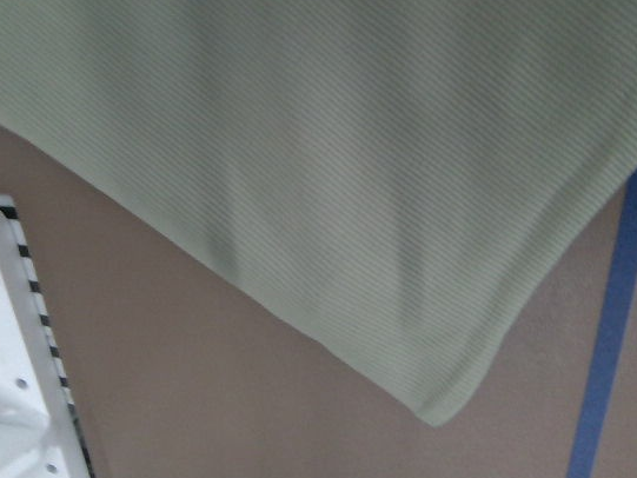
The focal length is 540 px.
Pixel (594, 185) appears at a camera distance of 17.9cm.
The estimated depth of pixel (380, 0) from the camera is 16.7cm.
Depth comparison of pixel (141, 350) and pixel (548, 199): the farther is pixel (141, 350).
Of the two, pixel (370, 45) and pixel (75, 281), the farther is pixel (75, 281).
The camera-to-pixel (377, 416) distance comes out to 25.4cm.
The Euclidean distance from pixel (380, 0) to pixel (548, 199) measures 8.5cm.
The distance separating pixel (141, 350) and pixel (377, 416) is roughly 11.8cm.
